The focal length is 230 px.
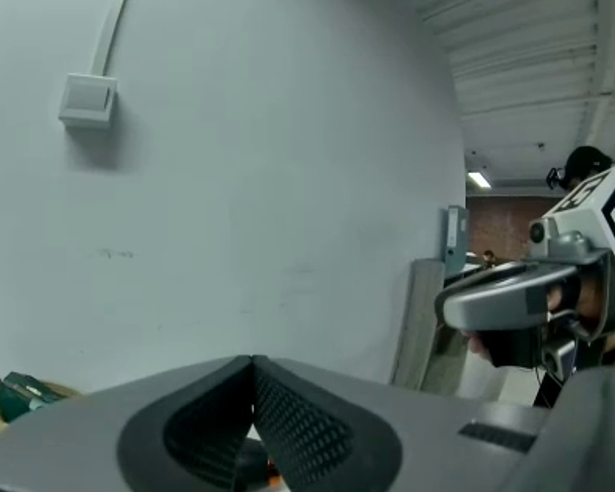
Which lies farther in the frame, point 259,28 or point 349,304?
point 349,304

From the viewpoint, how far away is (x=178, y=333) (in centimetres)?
40.9

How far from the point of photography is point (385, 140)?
0.837 metres

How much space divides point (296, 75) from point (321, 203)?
0.355 m

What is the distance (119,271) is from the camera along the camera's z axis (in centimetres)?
32.8

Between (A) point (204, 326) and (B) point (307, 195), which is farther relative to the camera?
(B) point (307, 195)

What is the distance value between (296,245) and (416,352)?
77.3 centimetres

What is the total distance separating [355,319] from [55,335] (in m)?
0.811

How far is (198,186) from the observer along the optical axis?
16.38 inches

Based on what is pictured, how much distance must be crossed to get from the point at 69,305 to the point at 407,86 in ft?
4.636

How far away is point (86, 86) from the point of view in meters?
0.224

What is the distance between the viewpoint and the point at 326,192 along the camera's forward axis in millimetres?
647

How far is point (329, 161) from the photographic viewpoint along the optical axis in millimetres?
648

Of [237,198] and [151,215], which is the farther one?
[237,198]

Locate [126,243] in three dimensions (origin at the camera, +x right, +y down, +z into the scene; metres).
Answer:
(-0.315, -0.003, 0.334)

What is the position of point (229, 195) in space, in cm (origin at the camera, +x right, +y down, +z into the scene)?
(-15.9, -10.7, 46.3)

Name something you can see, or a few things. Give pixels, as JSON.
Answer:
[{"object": "hair dryer", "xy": [271, 475]}]

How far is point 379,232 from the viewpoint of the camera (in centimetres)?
83.1
